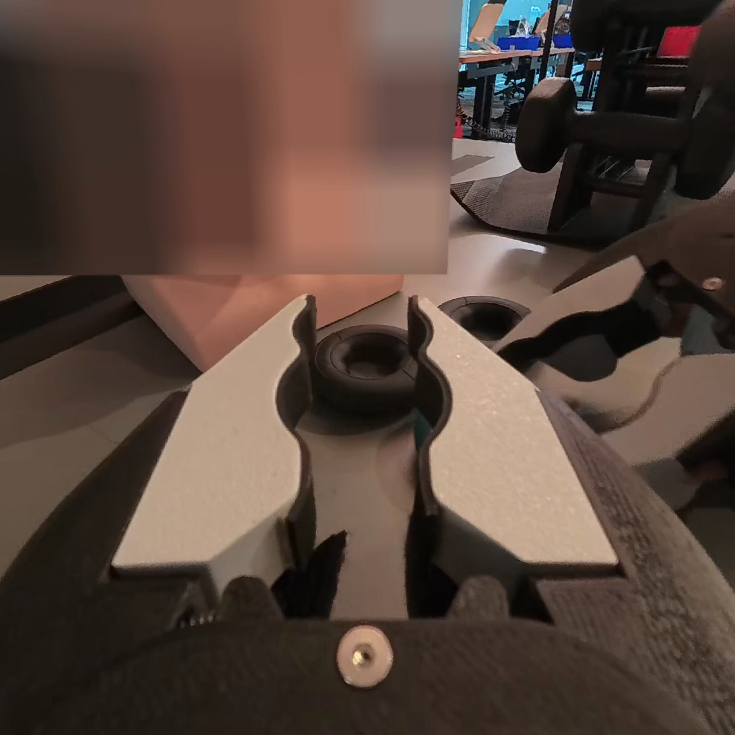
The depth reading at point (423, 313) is 12.3 centimetres.
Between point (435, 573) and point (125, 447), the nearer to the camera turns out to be point (125, 447).
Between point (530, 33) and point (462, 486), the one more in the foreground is point (462, 486).
